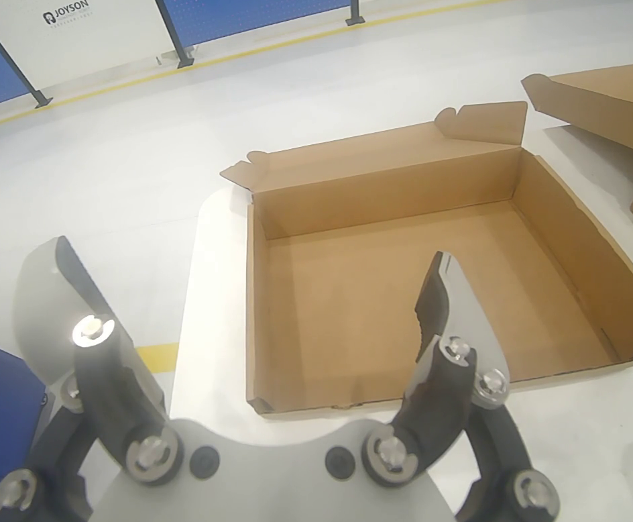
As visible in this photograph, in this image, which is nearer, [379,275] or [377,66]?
[379,275]

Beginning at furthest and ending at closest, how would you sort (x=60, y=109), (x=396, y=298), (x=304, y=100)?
(x=60, y=109)
(x=304, y=100)
(x=396, y=298)

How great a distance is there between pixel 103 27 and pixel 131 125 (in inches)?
41.99

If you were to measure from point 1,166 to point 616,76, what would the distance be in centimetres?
325.9

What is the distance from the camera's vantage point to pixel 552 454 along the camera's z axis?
25.9 cm

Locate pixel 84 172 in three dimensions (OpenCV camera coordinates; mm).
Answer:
(-1469, -561, 1823)

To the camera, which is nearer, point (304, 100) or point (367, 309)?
point (367, 309)

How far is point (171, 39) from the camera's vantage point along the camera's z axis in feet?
7.973

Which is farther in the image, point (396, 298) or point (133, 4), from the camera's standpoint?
point (133, 4)

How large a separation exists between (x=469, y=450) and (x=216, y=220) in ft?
1.234

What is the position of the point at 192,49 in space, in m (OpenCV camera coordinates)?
(-1.108, -1.901, 2.627)

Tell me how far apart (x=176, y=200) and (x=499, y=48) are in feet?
7.151

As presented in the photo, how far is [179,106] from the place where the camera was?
213.5 centimetres

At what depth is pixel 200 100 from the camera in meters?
2.148

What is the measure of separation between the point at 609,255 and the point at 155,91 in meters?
2.911

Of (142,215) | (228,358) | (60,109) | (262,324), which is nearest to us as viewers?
(262,324)

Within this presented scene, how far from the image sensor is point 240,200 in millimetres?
468

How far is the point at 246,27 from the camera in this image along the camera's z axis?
248.2cm

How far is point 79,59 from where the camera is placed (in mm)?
2408

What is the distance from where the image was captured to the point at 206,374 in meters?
0.316

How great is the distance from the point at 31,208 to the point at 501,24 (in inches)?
131.91

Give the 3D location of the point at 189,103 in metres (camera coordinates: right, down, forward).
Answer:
(-0.906, -1.129, 2.136)

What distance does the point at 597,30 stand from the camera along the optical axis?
201.8 cm
